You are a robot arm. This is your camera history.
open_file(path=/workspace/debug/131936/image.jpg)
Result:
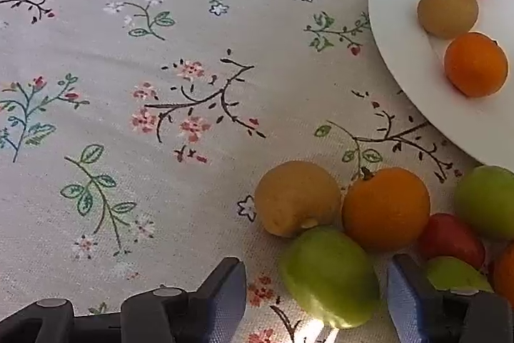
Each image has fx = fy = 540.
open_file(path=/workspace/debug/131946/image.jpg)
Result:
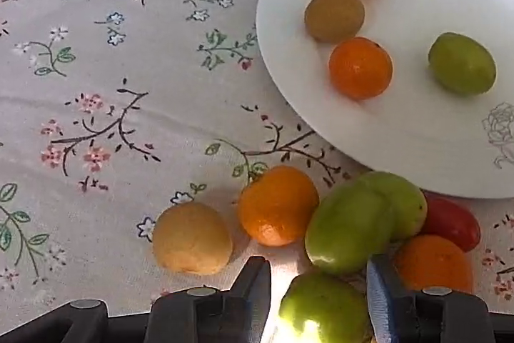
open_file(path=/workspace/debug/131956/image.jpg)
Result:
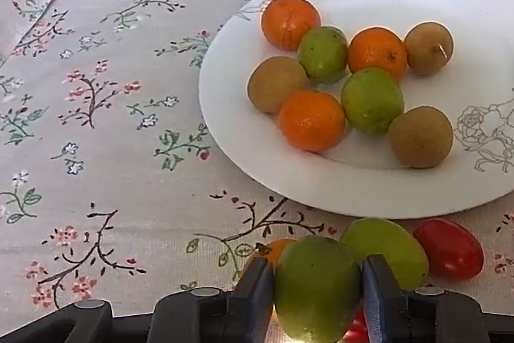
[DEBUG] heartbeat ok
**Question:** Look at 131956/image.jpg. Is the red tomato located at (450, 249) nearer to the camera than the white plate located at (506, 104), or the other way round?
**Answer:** The red tomato.

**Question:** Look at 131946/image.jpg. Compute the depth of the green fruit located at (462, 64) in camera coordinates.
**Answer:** 10.1 in.

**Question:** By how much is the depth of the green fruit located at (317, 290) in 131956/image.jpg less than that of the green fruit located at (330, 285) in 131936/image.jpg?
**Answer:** 0.9 in.

